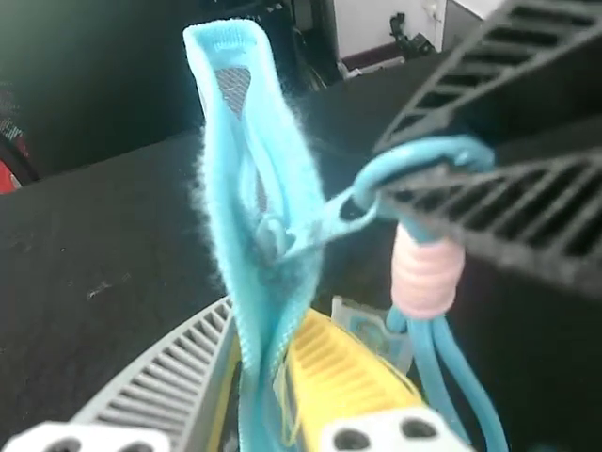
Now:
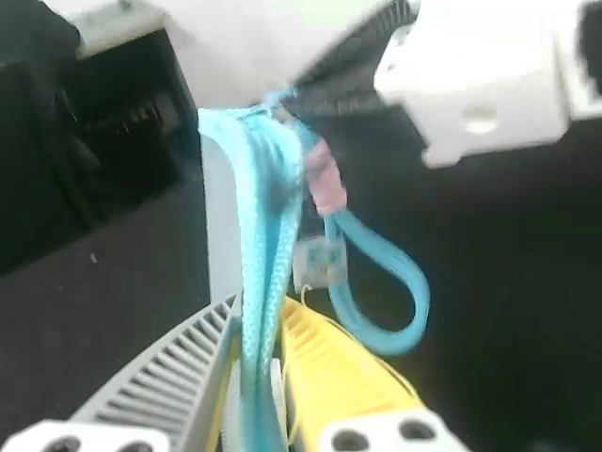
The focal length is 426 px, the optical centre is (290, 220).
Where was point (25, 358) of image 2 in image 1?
[141, 230]
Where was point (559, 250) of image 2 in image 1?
out of view
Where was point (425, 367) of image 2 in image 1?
[557, 370]
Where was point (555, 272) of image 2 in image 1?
out of view
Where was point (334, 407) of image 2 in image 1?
on the gripper
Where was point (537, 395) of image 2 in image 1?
out of view
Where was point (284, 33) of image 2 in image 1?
out of view
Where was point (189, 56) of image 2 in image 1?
out of view
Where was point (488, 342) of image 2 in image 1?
out of view
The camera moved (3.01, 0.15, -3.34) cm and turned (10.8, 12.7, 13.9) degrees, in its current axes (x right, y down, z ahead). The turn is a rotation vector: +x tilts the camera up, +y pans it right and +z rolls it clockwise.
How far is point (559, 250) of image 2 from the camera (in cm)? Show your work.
Same point in image 1: out of view, so can't triangulate
Estimated depth ≈ 35.5 cm
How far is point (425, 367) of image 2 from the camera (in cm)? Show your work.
Same point in image 1: (557, 370)
Lens distortion: small
With the camera's turn undone = (557, 370) rotated by (-10.8, -12.7, -13.9) degrees = (488, 386)
Shift in x = 488 − 425 = 63 px
Pixels from centre = 488 − 290 = 198 px
Depth = (focal length × move right − pixels from centre × move ahead) / shift = (426 × 3.01 − 198 × (-3.34)) / 63 = (1282.26 − (-661.32)) / 63 = 1943.58 / 63 = 30.9 cm
